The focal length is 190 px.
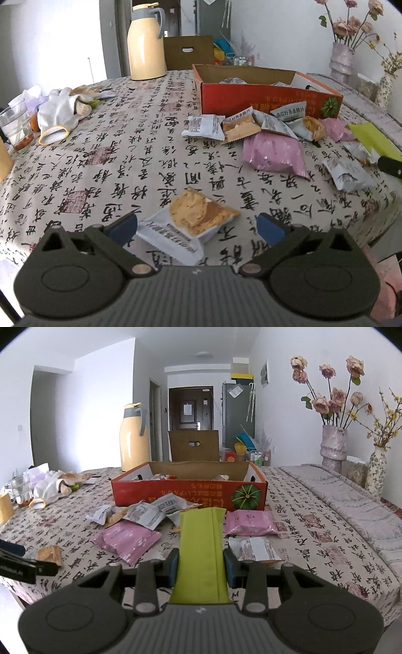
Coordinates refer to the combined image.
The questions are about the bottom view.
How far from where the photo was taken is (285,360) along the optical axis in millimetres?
1234

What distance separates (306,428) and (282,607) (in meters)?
1.441

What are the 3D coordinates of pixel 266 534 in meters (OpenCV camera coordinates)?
(0.108, 0.042, 0.300)

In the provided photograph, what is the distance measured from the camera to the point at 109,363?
7.152 ft

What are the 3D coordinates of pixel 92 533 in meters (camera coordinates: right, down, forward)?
(-0.206, 0.046, 0.308)

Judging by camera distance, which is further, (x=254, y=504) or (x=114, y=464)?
(x=114, y=464)

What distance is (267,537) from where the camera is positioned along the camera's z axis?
11.62 inches

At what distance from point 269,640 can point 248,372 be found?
4.253 m

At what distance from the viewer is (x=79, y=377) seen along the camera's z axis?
88.64 inches

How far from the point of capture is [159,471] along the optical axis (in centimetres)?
58.7

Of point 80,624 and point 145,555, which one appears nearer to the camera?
point 80,624

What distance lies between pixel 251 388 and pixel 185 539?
134.49 inches

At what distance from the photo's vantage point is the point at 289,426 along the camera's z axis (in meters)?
1.445

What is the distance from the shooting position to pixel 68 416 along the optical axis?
2.563 metres

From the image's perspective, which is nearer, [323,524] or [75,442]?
[323,524]

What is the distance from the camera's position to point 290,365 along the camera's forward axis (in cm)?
114.9

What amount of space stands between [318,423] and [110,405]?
118.89 inches
